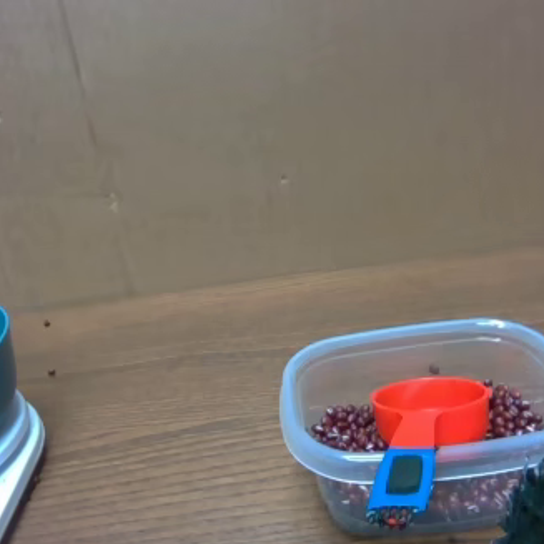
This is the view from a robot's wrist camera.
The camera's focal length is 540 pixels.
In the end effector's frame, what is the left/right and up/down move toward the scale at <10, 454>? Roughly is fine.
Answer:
left by 16 centimetres, down by 17 centimetres
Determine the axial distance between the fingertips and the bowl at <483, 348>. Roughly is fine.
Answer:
22 centimetres
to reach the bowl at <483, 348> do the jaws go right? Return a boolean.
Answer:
true
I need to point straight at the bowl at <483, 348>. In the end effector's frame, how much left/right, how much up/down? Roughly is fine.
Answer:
right by 14 centimetres, down by 10 centimetres
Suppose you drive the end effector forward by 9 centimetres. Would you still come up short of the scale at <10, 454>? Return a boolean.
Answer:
true
